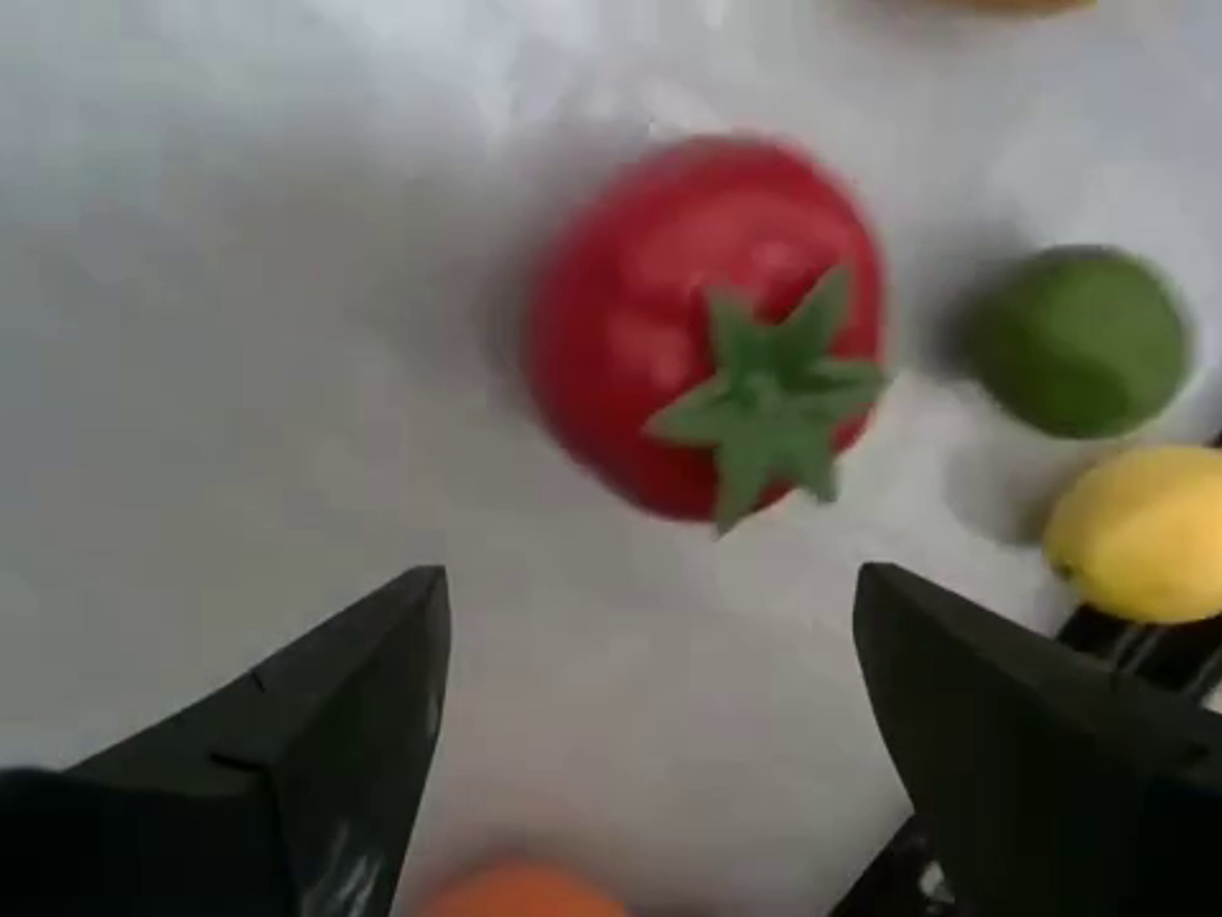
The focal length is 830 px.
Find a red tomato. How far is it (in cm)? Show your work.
Position in the image: (709, 332)
Opposite edges: (655, 513), (767, 140)
Apparent size = √((767 - 655)² + (513 - 140)²) = 389 px
Actual size ≈ 7.3 cm
Distance from the camera = focal length × actual size / apparent size = 830 × 7.3 / 389 = 15.6 cm
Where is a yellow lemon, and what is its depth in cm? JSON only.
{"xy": [1169, 531], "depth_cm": 22.9}
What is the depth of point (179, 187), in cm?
16.3
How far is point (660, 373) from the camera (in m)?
0.146
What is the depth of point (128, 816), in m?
0.043
